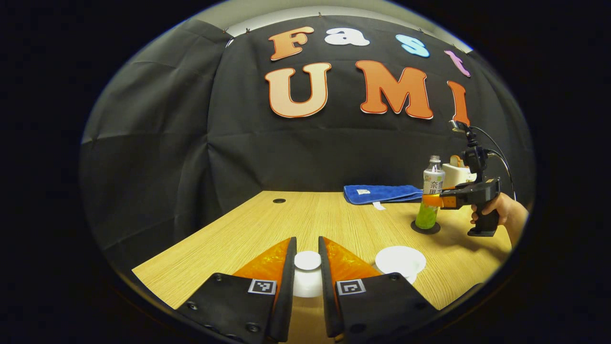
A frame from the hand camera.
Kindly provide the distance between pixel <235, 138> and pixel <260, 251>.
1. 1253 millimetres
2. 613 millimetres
2
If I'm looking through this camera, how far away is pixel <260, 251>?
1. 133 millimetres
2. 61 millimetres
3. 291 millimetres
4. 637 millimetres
3
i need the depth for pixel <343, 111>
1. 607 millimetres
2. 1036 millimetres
1
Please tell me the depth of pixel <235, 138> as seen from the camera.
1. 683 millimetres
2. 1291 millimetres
1
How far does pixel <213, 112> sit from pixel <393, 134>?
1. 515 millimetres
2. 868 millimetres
2
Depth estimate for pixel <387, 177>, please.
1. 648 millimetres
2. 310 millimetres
1
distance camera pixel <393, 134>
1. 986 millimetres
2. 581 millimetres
2
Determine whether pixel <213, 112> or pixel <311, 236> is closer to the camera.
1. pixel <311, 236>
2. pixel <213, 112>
1
